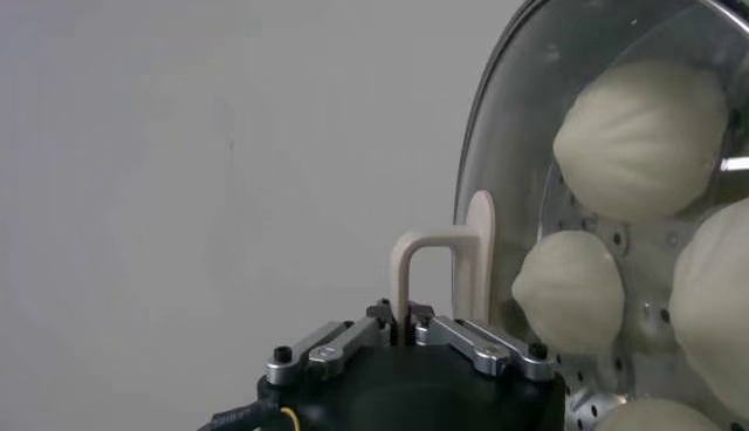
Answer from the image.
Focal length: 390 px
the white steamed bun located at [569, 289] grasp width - 0.059 meters
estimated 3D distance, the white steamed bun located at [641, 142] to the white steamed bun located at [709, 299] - 0.076 meters
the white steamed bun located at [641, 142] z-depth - 0.161 meters
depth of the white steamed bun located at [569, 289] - 0.221 meters
